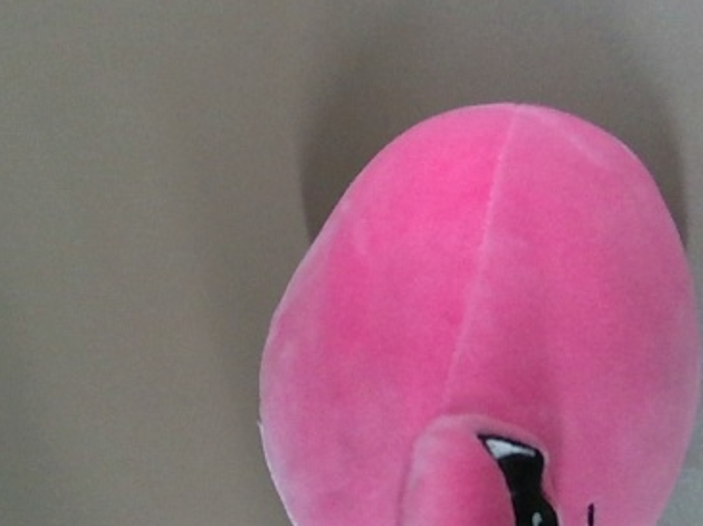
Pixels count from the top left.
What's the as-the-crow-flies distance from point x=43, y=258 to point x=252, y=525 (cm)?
16.7
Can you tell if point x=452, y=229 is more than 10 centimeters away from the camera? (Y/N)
Y
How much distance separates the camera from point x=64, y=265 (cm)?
37.1
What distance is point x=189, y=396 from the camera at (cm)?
37.0
